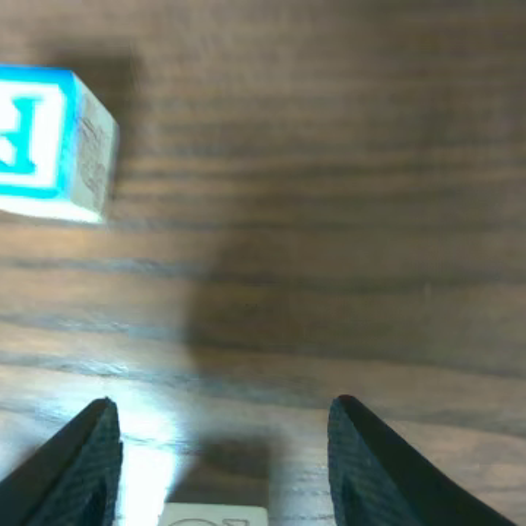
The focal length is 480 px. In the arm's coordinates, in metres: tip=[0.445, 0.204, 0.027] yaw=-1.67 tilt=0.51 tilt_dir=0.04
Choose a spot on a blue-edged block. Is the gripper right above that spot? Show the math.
Blue-edged block: pixel (28, 146)
Going straight down, the gripper lands at: (227, 398)
Offset right in the image ≈ -0.042 m
Offset up in the image ≈ 0.060 m
Image right, in the arm's axes = (cos(yaw), sin(yaw)) = (cos(-1.67), sin(-1.67)) = (-0.099, -0.995)
Image up, in the arm's axes = (-sin(yaw), cos(yaw)) = (0.995, -0.099)
Move = offset right × image right + offset up × image up = -0.042 × (-0.099, -0.995) + 0.060 × (0.995, -0.099) = (0.064, 0.036) m
Goal = tip + move = (0.445, 0.204) + (0.064, 0.036) = (0.509, 0.240) m
Distance to move = √(0.064² + 0.036²) = 0.073 m
Lined up (within 0.02 m)? 0.073 ≥ 0.02, so no
